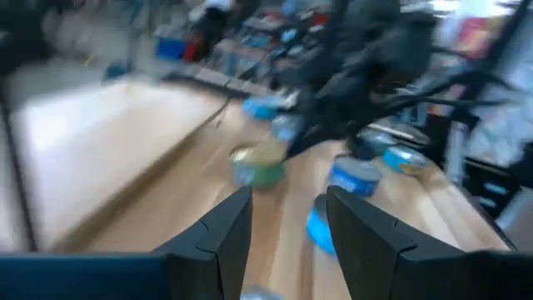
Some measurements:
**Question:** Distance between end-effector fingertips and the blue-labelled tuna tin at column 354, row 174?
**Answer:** about 354 millimetres

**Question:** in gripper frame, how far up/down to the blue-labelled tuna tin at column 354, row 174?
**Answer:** down: 128 millimetres

